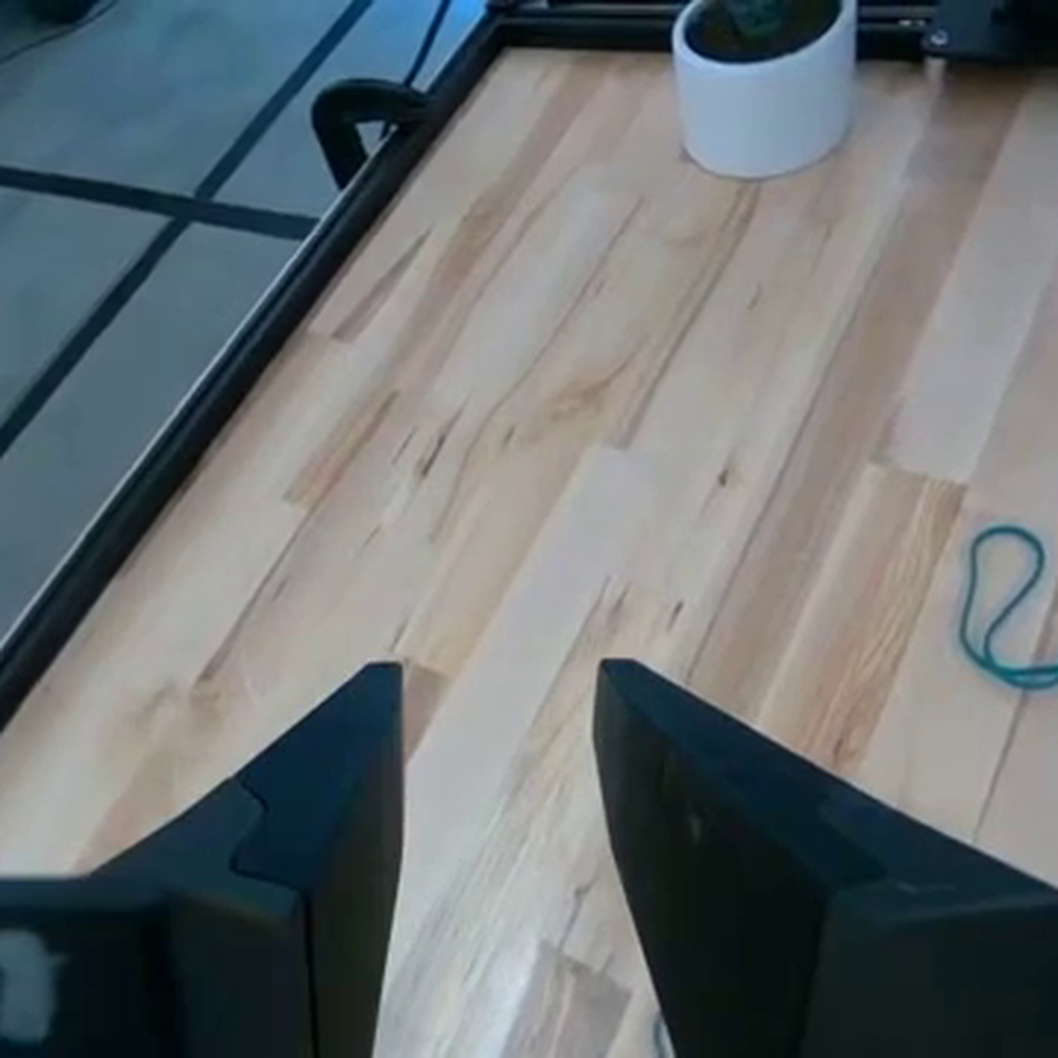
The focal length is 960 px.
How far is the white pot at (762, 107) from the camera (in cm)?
54.0
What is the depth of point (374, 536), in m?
0.52
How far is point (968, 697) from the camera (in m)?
0.38
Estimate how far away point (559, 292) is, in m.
0.57
